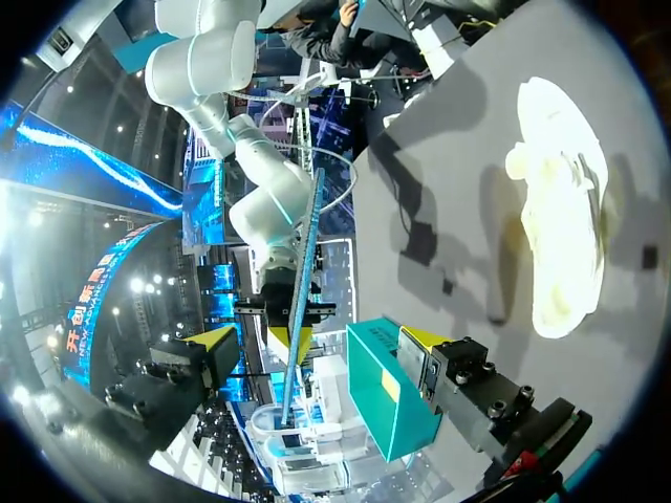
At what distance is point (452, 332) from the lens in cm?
39.4

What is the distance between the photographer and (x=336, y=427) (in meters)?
4.52

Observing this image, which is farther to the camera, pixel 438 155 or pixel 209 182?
pixel 209 182

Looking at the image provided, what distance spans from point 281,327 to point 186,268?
22.946ft

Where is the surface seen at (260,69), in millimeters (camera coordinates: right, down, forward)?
(-1434, -3824, 3348)

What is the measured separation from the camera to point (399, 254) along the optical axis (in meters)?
0.61

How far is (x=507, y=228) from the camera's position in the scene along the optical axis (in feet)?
0.84

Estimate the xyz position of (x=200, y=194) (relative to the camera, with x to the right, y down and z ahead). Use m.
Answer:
(-1.451, -0.643, 2.166)

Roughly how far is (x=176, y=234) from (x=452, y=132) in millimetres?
6891

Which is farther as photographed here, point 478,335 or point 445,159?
point 445,159

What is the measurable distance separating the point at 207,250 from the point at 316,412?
5.62 m

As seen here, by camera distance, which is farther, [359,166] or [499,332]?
[359,166]

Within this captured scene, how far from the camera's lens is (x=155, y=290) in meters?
4.49

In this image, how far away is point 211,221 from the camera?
7.222 ft

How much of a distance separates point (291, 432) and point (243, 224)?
6.80 metres

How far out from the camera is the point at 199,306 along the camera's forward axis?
5811 mm

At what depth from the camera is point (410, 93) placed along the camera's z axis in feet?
4.69
